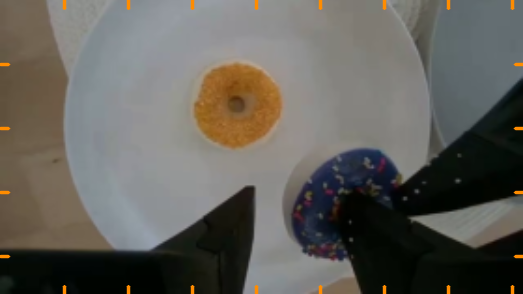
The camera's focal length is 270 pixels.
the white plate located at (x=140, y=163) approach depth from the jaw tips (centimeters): 3.8
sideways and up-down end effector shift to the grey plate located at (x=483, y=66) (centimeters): right 13.8, up 4.8
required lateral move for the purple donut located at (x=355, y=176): right
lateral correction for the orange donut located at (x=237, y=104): left
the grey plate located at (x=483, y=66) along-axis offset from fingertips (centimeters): 9.0
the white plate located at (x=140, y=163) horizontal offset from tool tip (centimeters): left 7.9
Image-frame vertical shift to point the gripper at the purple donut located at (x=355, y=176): up
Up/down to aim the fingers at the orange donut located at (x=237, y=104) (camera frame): up
